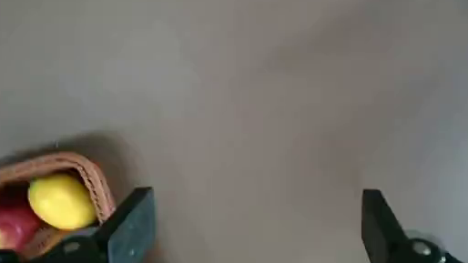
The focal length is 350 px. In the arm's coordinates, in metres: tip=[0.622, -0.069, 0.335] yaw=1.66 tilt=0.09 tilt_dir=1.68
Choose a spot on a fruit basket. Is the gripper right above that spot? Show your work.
Fruit basket: pixel (94, 177)
Where the gripper would land: (255, 85)
Offset right in the image ≈ -0.202 m
Offset up in the image ≈ -0.105 m
Image right, in the arm's axes = (cos(yaw), sin(yaw)) = (cos(1.66), sin(1.66)) = (-0.089, 0.996)
Image up, in the arm's axes = (-sin(yaw), cos(yaw)) = (-0.996, -0.089)
Move = offset right * image right + offset up * image up = -0.202 * (-0.089, 0.996) + (-0.105) * (-0.996, -0.089) = (0.123, -0.192) m
Goal = tip + move = (0.622, -0.069) + (0.123, -0.192) = (0.745, -0.261) m
Length of the move = sqrt(0.123^2 + (-0.192)^2) = 0.228 m
Lined up (within 0.02 m)? 0.228 >= 0.02, so no
